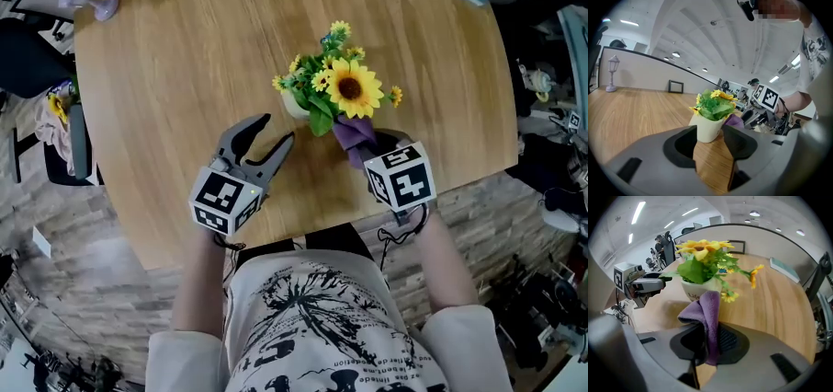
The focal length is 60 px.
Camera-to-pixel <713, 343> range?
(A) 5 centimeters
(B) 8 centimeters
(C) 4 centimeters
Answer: (B) 8 centimeters
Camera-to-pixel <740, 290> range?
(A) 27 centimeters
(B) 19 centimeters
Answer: (B) 19 centimeters
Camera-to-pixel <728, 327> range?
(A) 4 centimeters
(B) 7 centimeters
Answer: (B) 7 centimeters
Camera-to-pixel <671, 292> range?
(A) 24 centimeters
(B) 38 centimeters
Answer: (A) 24 centimeters
